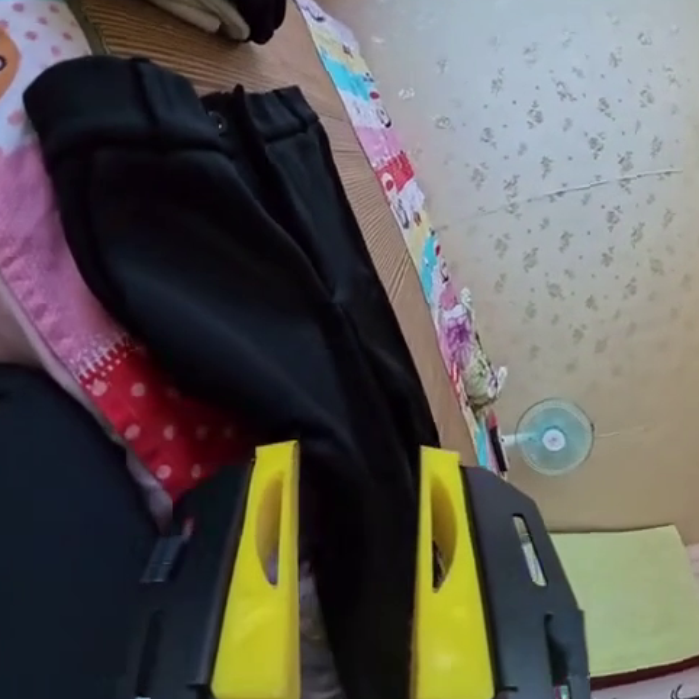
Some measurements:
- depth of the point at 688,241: 1.35 metres
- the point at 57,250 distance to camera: 0.16 metres
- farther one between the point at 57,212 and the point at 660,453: the point at 660,453
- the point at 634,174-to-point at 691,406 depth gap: 0.31 metres
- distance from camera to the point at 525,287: 1.62 metres
